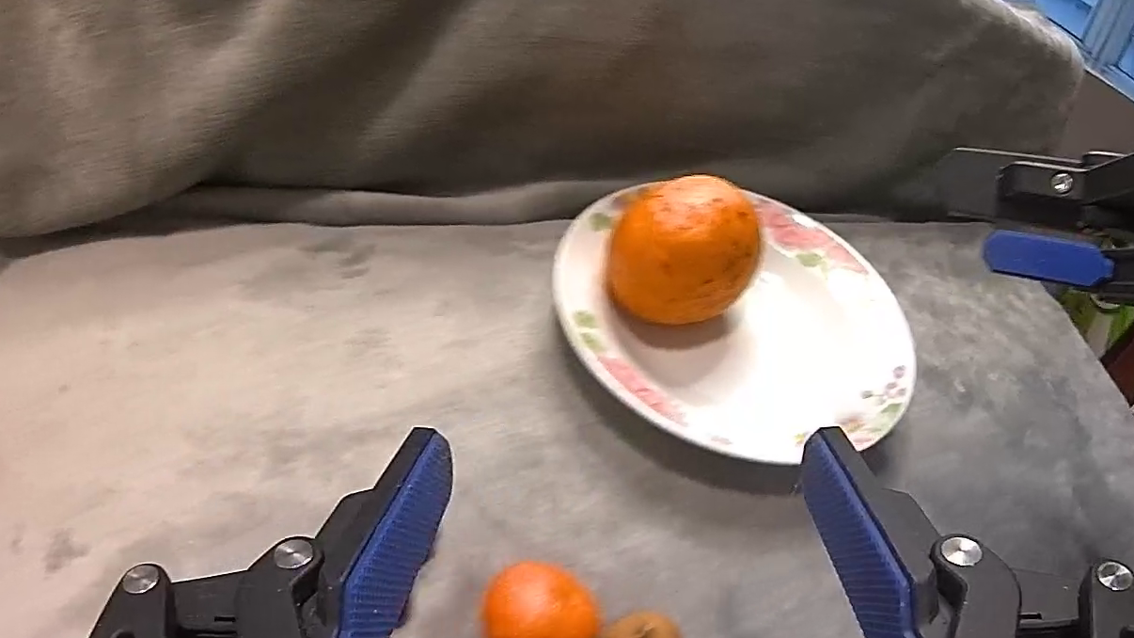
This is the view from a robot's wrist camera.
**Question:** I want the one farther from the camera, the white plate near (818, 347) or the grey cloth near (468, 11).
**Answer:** white plate

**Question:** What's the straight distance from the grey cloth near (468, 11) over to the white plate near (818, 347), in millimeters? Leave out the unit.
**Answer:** 240

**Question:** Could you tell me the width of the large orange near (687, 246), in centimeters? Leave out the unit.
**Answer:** 6.6

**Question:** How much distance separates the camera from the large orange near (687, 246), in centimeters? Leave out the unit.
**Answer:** 23.1

